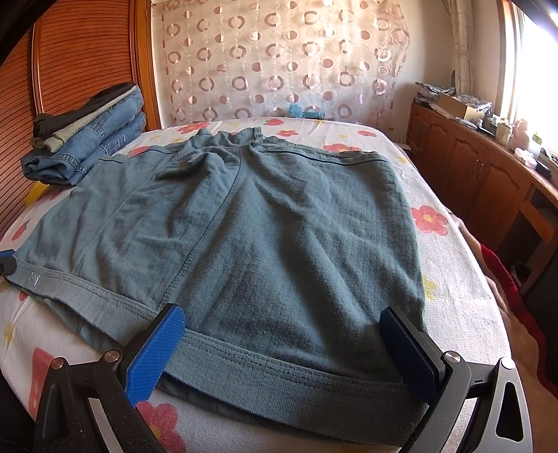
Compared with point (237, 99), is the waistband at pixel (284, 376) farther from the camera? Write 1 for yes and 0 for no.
0
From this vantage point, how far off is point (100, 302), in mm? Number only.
86
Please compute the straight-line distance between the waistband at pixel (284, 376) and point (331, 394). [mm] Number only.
17
